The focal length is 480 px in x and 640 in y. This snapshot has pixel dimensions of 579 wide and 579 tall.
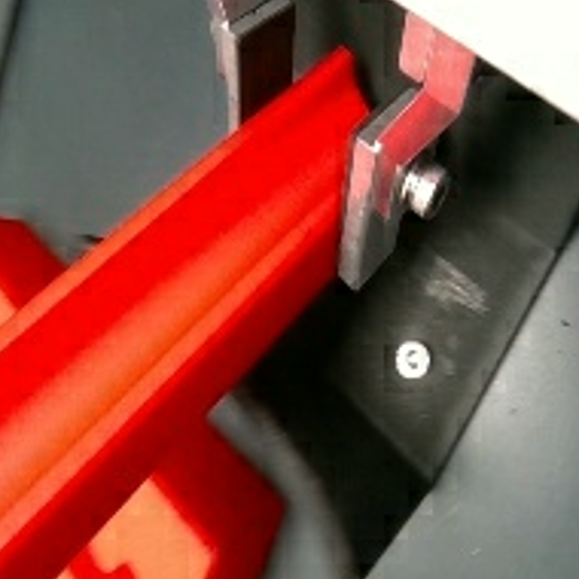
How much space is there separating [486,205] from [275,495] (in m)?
0.122

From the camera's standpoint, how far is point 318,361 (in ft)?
0.623

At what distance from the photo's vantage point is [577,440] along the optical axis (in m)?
0.151

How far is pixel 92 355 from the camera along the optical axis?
11.5cm

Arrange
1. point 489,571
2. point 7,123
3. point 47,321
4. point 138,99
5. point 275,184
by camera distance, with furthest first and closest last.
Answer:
1. point 7,123
2. point 138,99
3. point 489,571
4. point 275,184
5. point 47,321

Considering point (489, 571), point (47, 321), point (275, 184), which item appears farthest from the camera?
point (489, 571)

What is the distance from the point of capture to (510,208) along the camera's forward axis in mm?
153

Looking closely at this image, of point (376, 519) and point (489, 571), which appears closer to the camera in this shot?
point (376, 519)

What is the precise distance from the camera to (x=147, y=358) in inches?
4.63

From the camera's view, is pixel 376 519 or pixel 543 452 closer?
pixel 376 519

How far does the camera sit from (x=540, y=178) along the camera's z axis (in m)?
0.143

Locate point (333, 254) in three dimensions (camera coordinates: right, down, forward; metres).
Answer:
(0.013, -0.008, 0.146)

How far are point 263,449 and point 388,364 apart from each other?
68 millimetres

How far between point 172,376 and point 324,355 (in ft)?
0.275

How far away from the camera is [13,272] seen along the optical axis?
25.0 cm

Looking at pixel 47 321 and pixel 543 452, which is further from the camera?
pixel 543 452

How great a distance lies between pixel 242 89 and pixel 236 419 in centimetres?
11.6

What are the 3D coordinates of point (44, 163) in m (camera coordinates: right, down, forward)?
(-0.155, -0.060, 0.297)

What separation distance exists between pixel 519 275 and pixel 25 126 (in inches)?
11.82

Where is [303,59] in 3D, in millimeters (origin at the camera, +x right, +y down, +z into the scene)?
(5, -68, 190)

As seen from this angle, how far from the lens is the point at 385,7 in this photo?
15.0cm

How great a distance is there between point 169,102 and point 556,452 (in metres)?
0.205

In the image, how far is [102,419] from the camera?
0.110 metres
